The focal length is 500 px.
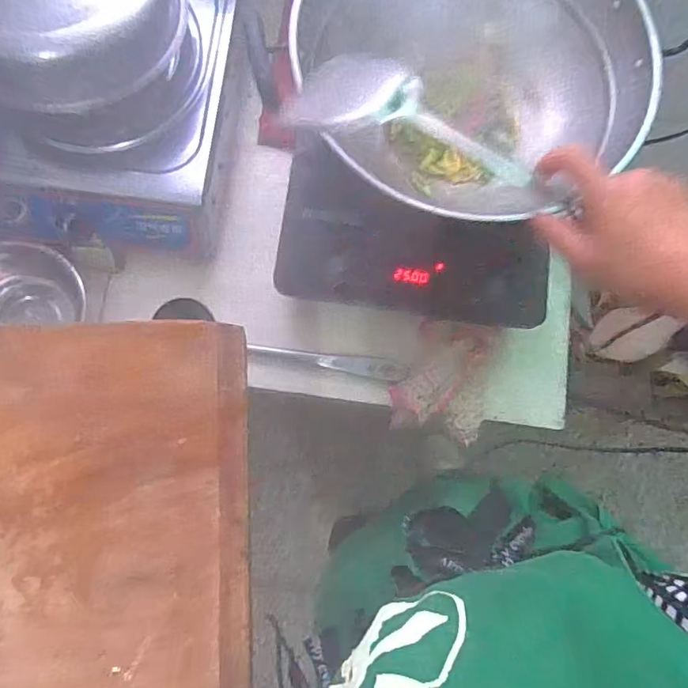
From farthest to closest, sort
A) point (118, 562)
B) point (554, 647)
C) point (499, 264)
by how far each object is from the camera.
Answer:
1. point (499, 264)
2. point (118, 562)
3. point (554, 647)

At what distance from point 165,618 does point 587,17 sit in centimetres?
69.3

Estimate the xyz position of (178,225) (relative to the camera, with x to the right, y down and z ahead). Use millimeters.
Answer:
(-193, -138, 585)

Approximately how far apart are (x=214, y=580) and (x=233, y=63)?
0.588 meters

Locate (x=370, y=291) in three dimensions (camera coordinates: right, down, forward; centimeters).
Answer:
(3.2, -6.4, 61.2)

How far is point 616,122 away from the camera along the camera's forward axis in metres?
0.539

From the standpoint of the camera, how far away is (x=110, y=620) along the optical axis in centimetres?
28.0

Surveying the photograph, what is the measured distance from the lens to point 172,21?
1.766 ft

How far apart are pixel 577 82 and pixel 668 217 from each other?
1.241ft

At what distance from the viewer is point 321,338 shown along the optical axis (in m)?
0.623

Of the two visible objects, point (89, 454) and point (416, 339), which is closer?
point (89, 454)

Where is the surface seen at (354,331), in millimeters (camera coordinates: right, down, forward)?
(13, -15, 621)

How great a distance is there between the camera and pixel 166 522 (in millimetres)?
290

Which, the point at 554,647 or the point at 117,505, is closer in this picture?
the point at 554,647

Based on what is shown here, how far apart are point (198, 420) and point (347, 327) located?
0.335 m

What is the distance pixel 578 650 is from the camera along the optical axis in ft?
0.669

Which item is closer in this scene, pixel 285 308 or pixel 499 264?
pixel 499 264

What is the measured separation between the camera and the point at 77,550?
28.5cm

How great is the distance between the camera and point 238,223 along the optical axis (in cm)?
68.8

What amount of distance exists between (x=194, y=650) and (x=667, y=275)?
1.143 feet

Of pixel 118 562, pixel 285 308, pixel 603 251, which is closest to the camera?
pixel 118 562

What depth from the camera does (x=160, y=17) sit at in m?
0.529

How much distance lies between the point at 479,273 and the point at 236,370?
0.368 meters
